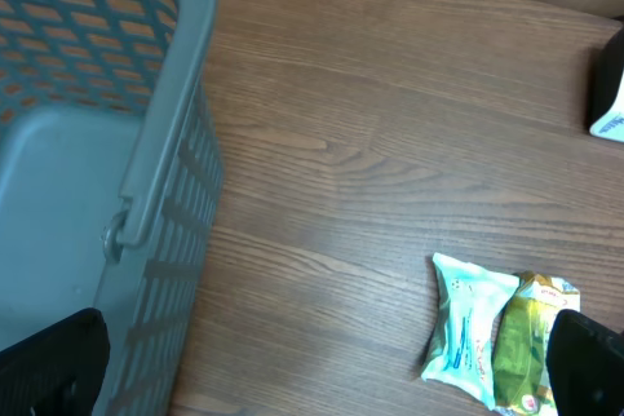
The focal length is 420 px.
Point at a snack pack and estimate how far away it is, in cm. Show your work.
Location: (478, 288)
Edge pixels: (453, 384), (477, 265)
Apparent size = sqrt((477 - 453)^2 + (384 - 265)^2) = 121 px
Physical size: about 11.7 cm
Distance from the camera = focal length * physical size / apparent size = 420 * 11.7 / 121 = 40.6 cm
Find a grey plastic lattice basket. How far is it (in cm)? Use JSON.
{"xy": [65, 162], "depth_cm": 45.5}
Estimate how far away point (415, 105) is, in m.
0.490
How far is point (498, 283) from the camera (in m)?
0.421
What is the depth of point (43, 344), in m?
0.075
